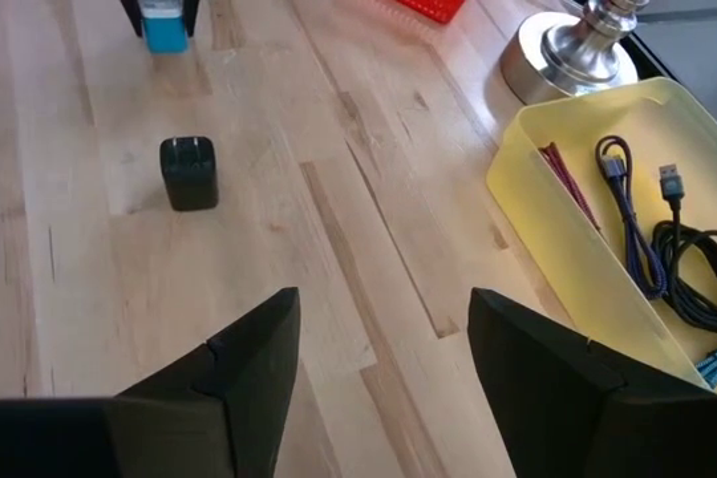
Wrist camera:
Query: If a tool sits on the right side of the small black cube at 187,154 in the camera's view and pushes it sideways, will the small black cube at 187,154 move away from the gripper?
Result: Yes.
Query: After a horizontal flip (left swapped with right), which half of the image would the part of the yellow tray at 648,112 be in, right or left?
Result: Left.
Query: Which half of the photo could you skip when looking for the small black cube at 187,154, left or right?
Result: Right.
Query: Which way, right or left, is the correct direction to pan the camera to centre the yellow tray at 648,112?
Result: Right.
